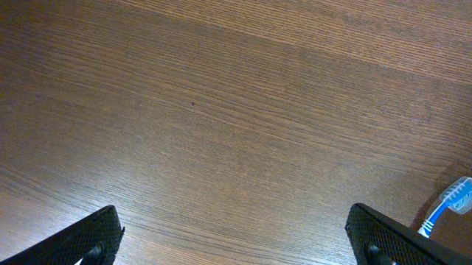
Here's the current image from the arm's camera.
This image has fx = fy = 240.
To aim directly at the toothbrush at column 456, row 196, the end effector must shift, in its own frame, down.
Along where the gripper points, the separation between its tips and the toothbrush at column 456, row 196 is 12.5 cm.
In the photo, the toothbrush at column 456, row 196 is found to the right of the gripper.
